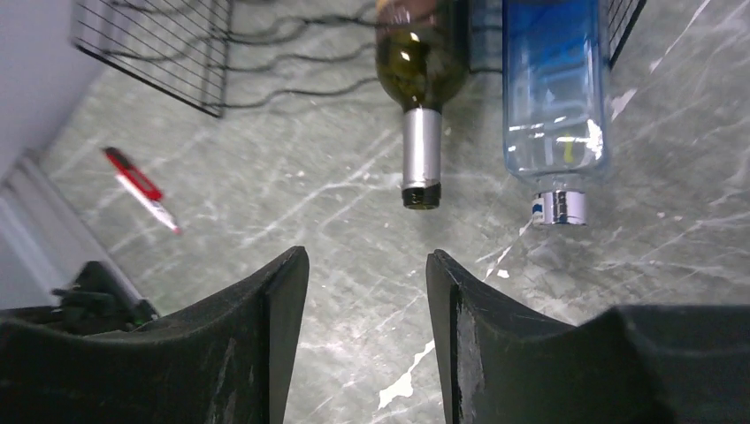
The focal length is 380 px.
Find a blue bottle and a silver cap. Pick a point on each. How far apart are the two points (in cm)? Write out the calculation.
Blue bottle: at (555, 41), depth ≈ 24.9 cm
Silver cap: at (558, 207), depth ≈ 24.1 cm
Offset across the image ≈ 10.8 cm
Depth offset = 24.9 − 24.1 = 0.8 cm
Distance = √(offset across the image² + depth offset²) = √(10.8² + 0.8²) = 10.8 cm
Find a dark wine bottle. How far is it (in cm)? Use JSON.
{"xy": [423, 33], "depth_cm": 26.9}
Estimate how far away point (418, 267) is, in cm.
32.8
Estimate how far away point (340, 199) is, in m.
0.357
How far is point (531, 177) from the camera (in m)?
0.254
